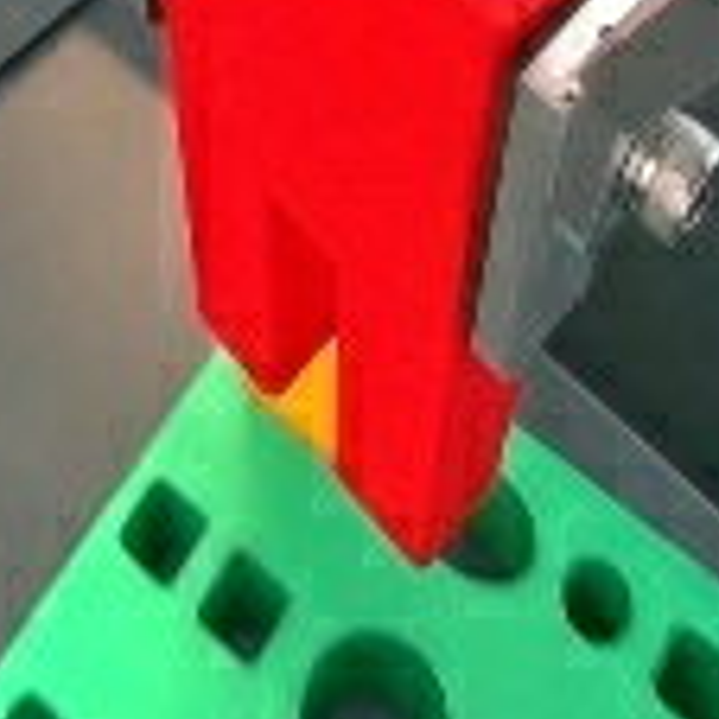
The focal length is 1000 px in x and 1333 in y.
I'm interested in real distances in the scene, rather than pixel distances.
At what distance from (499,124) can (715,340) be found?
0.329 m

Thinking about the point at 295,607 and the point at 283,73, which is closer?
the point at 283,73

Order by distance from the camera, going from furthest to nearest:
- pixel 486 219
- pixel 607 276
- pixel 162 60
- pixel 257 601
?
pixel 162 60, pixel 607 276, pixel 257 601, pixel 486 219

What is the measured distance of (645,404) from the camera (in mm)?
455

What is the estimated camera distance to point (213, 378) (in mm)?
406

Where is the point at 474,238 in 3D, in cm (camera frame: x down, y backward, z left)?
(-1.1, -12.5, -1.4)

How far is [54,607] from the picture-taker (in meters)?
0.361

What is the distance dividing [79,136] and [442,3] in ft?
1.467

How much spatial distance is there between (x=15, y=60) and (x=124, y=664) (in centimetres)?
30.1

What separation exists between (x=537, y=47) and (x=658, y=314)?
33.7cm

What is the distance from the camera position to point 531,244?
118 mm

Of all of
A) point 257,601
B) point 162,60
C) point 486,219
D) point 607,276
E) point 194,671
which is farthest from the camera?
point 162,60

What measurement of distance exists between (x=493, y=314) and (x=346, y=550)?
10.09 inches

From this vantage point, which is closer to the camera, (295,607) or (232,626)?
(295,607)

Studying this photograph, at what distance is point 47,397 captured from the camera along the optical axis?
1.492ft

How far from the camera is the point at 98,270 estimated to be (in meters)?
0.486

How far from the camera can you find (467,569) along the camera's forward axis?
0.432 m

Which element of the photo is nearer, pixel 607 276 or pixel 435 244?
pixel 435 244

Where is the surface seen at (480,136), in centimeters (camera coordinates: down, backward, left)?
(-1.9, -11.3, -1.4)

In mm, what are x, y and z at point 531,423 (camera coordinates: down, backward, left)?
(22, -464, -78)

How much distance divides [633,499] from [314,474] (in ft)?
0.500

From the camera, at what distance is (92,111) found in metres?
0.529

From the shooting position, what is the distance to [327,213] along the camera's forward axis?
0.477 feet
